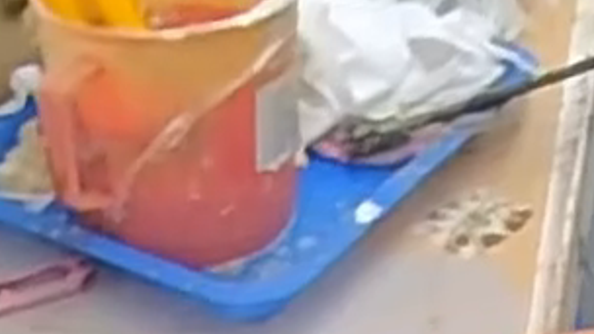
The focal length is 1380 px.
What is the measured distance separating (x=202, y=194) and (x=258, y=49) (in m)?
0.071

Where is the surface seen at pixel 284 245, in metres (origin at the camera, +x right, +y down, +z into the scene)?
(-0.006, 0.036, 0.641)

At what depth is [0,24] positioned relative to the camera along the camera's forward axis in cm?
72.3

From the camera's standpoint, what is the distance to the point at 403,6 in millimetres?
772

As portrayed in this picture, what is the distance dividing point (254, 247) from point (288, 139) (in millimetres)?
52

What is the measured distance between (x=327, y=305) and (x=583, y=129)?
0.696 ft

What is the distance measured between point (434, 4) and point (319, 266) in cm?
23.0

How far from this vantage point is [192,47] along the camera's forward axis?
57.2 centimetres

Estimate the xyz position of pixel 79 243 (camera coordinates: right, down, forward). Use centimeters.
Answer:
(-9.8, 3.4, 62.0)

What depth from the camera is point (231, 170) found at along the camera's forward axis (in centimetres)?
60.8

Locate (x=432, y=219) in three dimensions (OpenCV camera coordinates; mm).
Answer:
(65, 25, 665)

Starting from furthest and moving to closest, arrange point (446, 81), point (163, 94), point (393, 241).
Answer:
point (446, 81), point (393, 241), point (163, 94)

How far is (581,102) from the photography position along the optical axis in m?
0.751

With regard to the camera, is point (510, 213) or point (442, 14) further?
point (442, 14)

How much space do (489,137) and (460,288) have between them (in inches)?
4.35

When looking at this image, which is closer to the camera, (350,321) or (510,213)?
(350,321)

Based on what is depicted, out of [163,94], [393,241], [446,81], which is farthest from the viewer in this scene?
[446,81]

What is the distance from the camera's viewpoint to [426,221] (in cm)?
66.2

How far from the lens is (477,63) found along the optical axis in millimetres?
748

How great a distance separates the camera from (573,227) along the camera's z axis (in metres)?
0.664

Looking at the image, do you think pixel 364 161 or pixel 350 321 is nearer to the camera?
pixel 350 321

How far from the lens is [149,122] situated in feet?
1.964

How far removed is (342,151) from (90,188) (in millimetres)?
165
